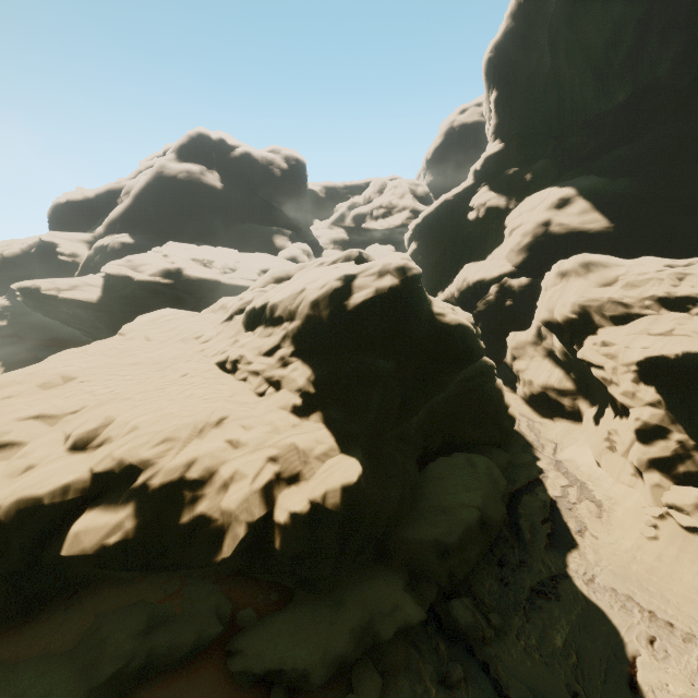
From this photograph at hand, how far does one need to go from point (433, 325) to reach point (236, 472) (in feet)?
27.3

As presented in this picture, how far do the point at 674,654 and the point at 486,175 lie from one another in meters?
43.7

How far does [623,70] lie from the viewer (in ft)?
108

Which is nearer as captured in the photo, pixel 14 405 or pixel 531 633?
pixel 531 633

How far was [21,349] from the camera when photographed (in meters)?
57.2

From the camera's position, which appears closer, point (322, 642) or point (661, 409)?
point (322, 642)

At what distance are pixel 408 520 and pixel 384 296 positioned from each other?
8148mm

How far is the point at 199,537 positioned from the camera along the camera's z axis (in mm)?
8953

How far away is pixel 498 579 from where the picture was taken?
12336 millimetres

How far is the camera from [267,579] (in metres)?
10.7

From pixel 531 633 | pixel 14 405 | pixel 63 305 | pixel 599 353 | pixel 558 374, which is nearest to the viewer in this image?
pixel 531 633

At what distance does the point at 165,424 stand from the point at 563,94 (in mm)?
48063

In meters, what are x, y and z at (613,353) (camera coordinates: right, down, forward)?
(13.66, 0.25, 18.03)

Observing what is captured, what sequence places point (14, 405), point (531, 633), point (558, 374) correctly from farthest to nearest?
point (558, 374) > point (14, 405) > point (531, 633)

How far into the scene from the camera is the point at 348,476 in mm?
9812

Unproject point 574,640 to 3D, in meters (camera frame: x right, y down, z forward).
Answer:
(6.66, 8.63, 10.32)

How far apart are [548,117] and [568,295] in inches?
1116

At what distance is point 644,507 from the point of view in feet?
47.4

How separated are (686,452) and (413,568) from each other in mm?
12851

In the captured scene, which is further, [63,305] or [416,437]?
[63,305]

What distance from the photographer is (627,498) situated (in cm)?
1519

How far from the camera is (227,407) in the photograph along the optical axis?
11758mm

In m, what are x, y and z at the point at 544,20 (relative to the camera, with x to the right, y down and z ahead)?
(19.67, -33.04, 35.06)
